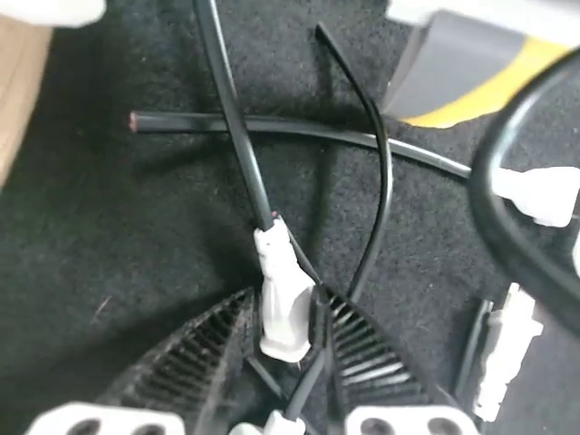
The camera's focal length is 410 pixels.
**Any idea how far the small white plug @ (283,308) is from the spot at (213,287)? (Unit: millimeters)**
~24mm

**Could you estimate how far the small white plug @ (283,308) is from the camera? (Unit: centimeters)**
I'd say 11.6cm.

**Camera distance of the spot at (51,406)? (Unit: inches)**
About 4.4in from the camera.

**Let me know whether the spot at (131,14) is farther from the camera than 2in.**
yes

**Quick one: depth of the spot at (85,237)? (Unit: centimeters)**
Looks like 10.9cm.

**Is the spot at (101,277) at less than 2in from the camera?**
no

